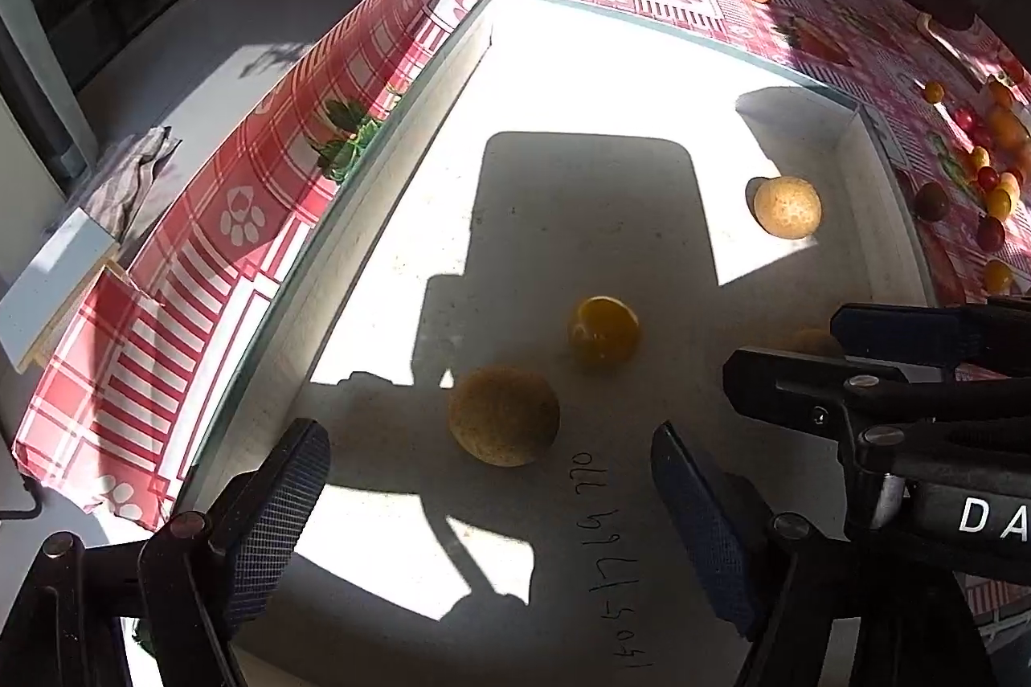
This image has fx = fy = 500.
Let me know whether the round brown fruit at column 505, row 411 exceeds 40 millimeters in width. no
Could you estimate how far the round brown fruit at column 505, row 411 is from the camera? around 114 millimeters
